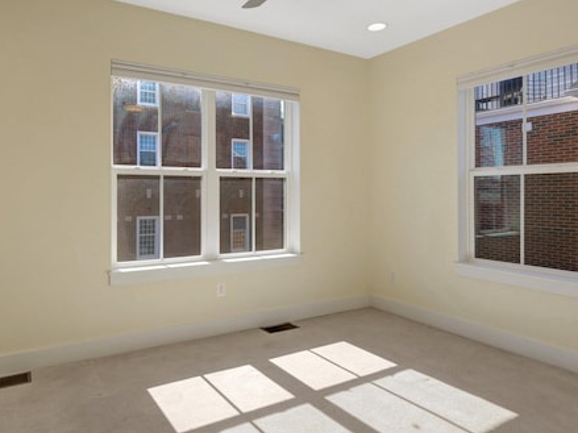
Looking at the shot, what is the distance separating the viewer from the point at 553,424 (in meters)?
2.42

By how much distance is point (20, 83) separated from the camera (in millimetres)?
2556

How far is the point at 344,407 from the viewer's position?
246 centimetres

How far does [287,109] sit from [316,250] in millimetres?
1476

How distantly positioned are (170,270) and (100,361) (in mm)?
842

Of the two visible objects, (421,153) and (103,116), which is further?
(421,153)

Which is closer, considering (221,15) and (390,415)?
(390,415)

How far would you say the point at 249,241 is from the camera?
3.91 metres

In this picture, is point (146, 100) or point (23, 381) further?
point (146, 100)

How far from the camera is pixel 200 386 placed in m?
2.61

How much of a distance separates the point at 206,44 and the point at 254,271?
2.11 meters

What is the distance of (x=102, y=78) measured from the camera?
2.88m

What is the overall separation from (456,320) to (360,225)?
1.30 metres

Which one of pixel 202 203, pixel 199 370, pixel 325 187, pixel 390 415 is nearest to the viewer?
pixel 390 415

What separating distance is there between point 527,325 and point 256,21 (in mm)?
3291

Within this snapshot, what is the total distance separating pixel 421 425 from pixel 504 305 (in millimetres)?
1654

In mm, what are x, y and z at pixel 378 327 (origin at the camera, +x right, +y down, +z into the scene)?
(811, 1025, 3957)

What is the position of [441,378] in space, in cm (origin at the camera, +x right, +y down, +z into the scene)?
(100, 108, 292)

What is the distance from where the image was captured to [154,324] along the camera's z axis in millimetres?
3238

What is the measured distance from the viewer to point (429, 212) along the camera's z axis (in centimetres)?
407

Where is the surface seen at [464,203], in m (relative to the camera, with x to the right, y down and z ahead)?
(1.56, -0.13, 3.88)

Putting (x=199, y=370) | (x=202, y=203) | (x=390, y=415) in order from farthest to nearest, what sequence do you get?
(x=202, y=203) → (x=199, y=370) → (x=390, y=415)

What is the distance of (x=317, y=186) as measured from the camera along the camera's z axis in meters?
4.20
